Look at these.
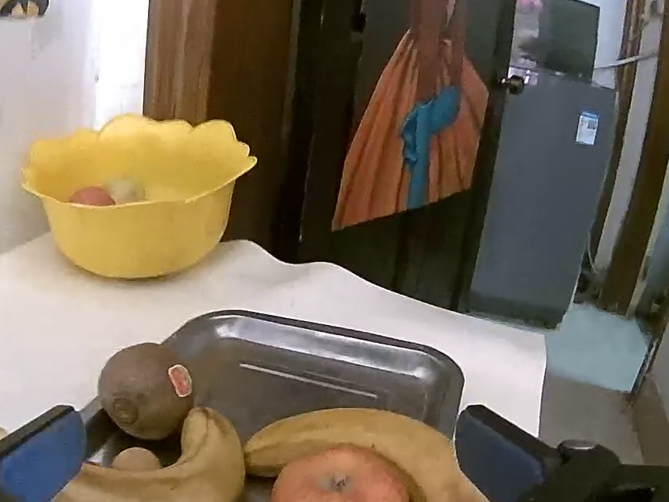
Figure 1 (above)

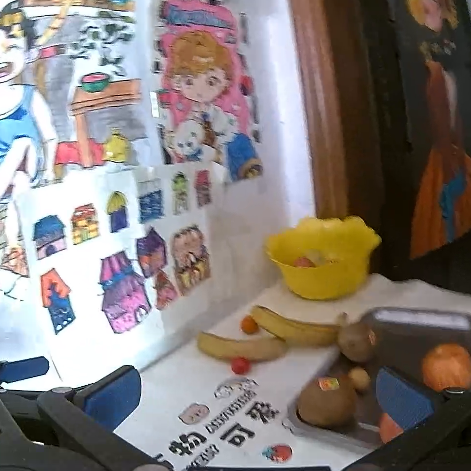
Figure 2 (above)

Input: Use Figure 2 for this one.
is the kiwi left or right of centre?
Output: Right.
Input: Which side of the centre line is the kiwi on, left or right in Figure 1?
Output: Left.
